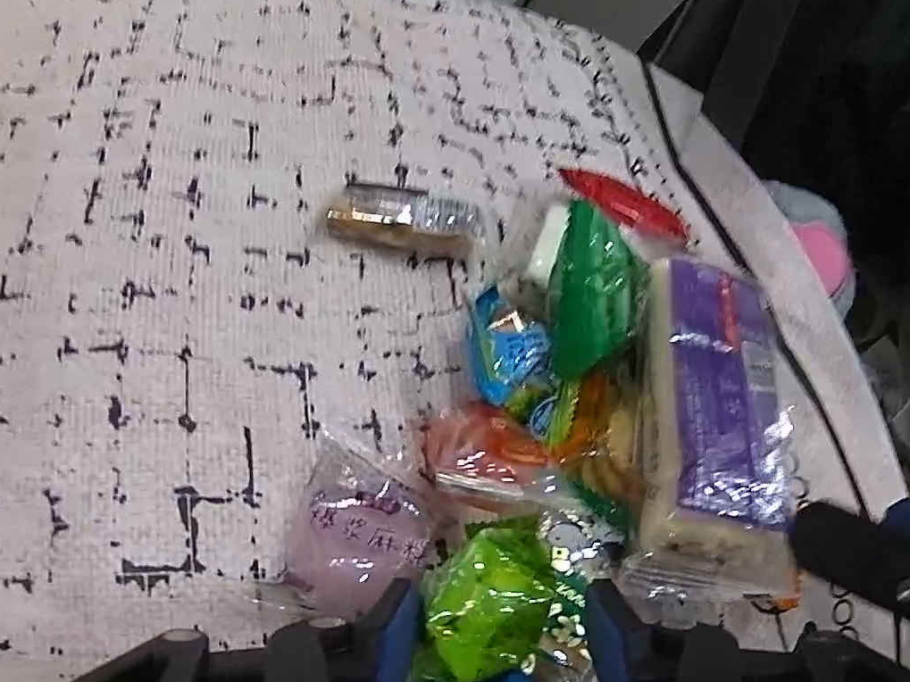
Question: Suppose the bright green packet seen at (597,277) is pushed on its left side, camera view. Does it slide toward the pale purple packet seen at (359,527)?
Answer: no

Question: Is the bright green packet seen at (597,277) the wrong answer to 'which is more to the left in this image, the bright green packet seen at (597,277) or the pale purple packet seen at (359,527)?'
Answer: yes

